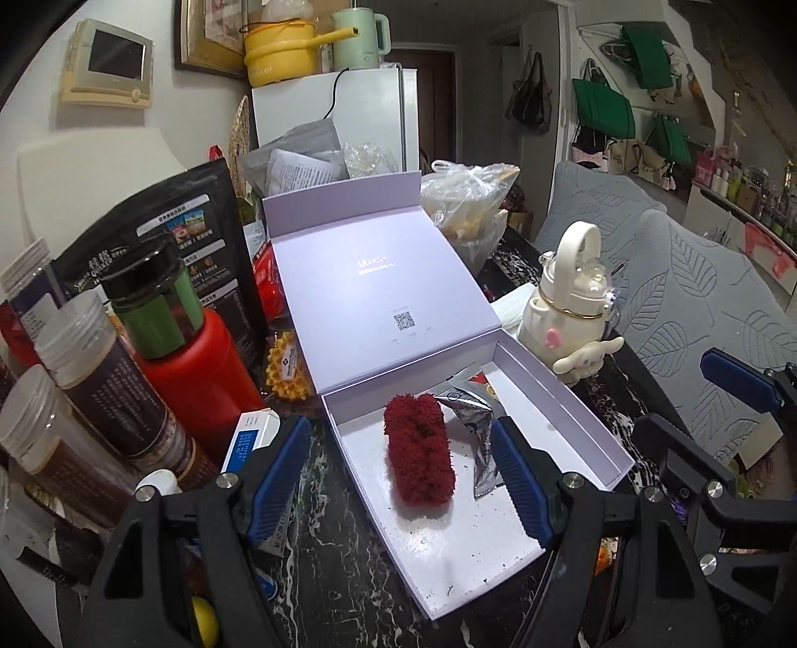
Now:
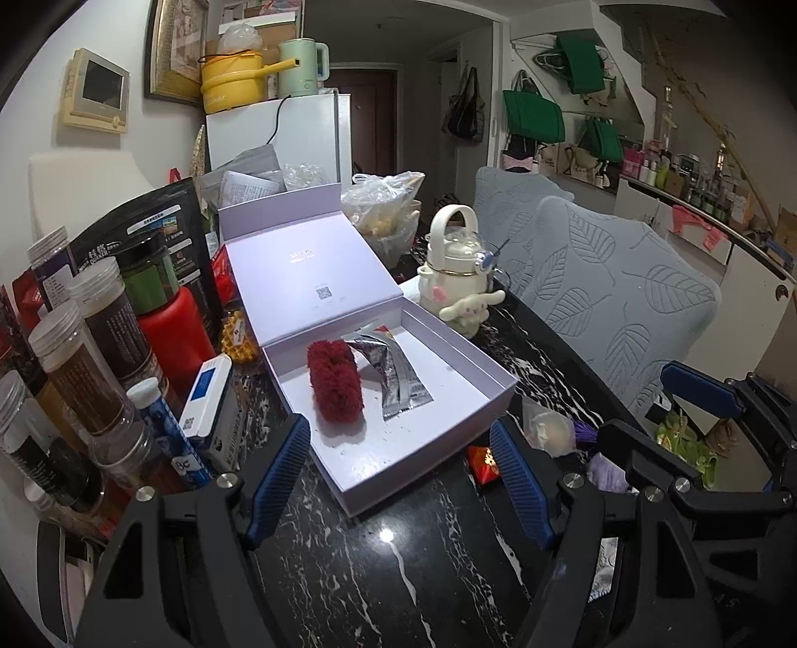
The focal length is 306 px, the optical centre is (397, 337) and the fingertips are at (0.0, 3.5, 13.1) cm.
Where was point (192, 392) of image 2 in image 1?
[227, 460]
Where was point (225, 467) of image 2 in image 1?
[273, 553]
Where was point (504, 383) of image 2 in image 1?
[620, 464]
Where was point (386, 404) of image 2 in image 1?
[480, 481]
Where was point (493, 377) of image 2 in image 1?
[606, 451]
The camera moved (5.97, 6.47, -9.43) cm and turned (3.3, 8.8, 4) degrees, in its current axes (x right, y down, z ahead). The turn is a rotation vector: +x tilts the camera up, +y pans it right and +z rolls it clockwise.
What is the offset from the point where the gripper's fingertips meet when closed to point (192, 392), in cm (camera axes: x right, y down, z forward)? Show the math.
Match in image 1: (227, 460)
Lens distortion: too large to triangulate
Estimated depth ≈ 27.4 cm
Right of the camera ≈ -22.1 cm
Down from the camera ≈ 6.0 cm
Offset = (right, down, depth) - fingertips = (-22.1, 6.0, 27.4) - (0.0, 3.5, 13.1) = (-22.1, 2.5, 14.3) cm
If I closed now, would that point be between the fingertips? no
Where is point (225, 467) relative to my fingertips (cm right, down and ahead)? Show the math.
Match in image 1: (273, 553)
Lens distortion: too large to triangulate
Estimated depth ≈ 26.2 cm
Right of the camera ≈ -17.8 cm
Down from the camera ≈ 13.6 cm
Offset = (right, down, depth) - fingertips = (-17.8, 13.6, 26.2) - (0.0, 3.5, 13.1) = (-17.8, 10.1, 13.1) cm
If I closed now, would that point be between the fingertips? no
